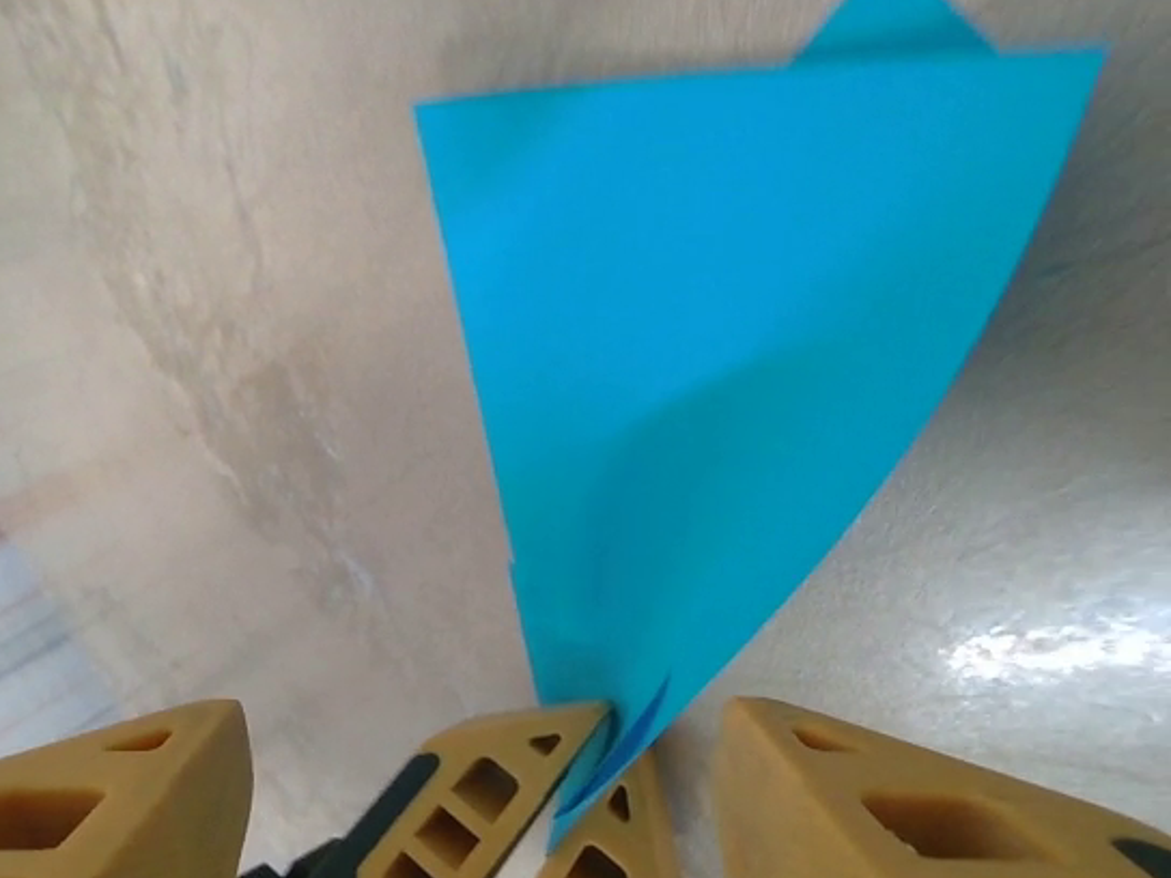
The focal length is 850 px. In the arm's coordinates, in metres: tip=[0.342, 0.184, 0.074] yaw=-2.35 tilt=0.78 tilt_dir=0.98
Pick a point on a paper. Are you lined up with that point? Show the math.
Paper: at (728, 276)
Where the gripper would land if lowered straight down: (763, 492)
Error right in the image ~ -0.011 m
Error up in the image ~ 0.033 m
Image right, in the arm's axes = (cos(yaw), sin(yaw)) = (cos(-2.35), sin(-2.35)) = (-0.703, -0.711)
Image up, in the arm's axes = (-sin(yaw), cos(yaw)) = (0.711, -0.703)
Move = error right * image right + error up * image up = -0.011 * (-0.703, -0.711) + 0.033 * (0.711, -0.703) = (0.031, -0.015) m
Goal = tip + move = (0.342, 0.184) + (0.031, -0.015) = (0.373, 0.169) m
Distance to move = sqrt(0.031**2 + (-0.015)**2) = 0.034 m
Lined up (within 0.02 m)? 0.034 >= 0.02, so no
